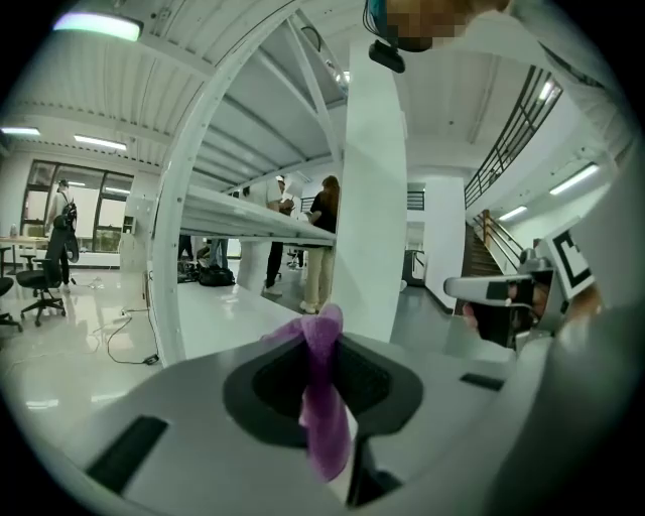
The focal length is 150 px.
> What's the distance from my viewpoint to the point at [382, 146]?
421 millimeters
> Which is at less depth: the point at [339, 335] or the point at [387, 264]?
the point at [339, 335]
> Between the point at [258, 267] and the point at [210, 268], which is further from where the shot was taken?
the point at [258, 267]
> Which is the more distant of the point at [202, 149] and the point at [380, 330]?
the point at [202, 149]
